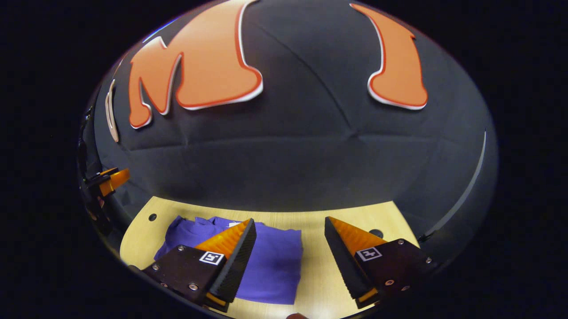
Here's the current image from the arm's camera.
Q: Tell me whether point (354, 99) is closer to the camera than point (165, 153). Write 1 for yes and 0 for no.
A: 1
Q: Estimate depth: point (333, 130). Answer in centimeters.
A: 28.6
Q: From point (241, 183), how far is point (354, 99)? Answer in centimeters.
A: 35.4
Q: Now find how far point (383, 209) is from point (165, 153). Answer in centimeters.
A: 75.6
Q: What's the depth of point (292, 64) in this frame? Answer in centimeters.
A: 20.3
